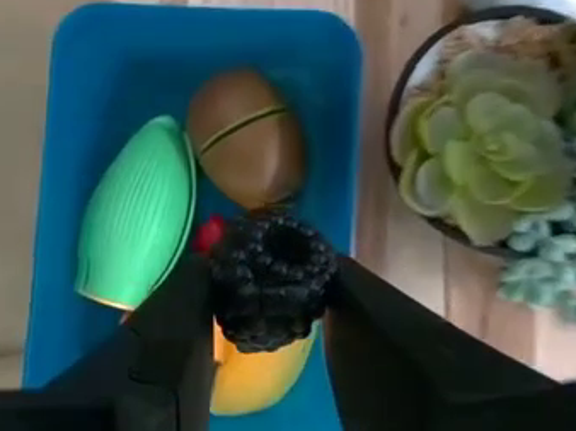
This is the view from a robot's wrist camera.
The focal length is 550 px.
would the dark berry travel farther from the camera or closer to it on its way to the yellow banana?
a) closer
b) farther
b) farther
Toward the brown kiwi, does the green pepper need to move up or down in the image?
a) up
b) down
a) up
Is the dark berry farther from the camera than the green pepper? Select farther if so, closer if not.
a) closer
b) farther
a) closer
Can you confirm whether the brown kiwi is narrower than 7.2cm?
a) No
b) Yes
b) Yes
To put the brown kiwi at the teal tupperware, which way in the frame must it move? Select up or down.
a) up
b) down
a) up
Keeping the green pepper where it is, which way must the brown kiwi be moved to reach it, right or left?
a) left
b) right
a) left
